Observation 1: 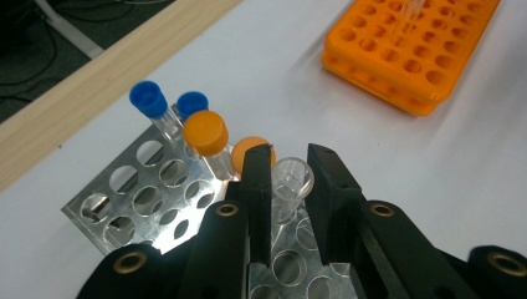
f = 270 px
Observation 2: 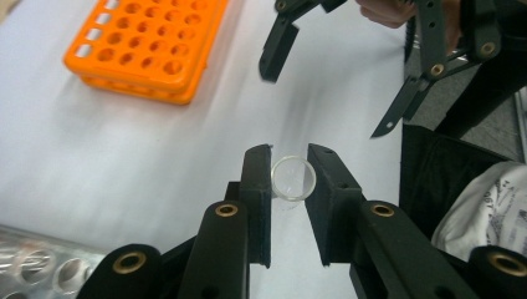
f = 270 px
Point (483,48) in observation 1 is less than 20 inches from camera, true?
yep
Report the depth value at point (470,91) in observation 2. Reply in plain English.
The distance from the camera to point (470,91) in observation 2 is 19.0 inches.
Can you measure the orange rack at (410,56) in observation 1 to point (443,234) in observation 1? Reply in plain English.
The actual distance between the orange rack at (410,56) in observation 1 and point (443,234) in observation 1 is close to 6.4 inches.
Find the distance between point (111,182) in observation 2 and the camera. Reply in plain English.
Point (111,182) in observation 2 has a depth from the camera of 10.3 inches.
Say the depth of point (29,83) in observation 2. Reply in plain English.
The distance from the camera to point (29,83) in observation 2 comes out to 11.8 inches.
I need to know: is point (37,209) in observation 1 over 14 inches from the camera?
nope
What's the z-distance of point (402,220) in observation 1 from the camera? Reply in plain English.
In camera coordinates, point (402,220) in observation 1 has a depth of 2.7 inches.
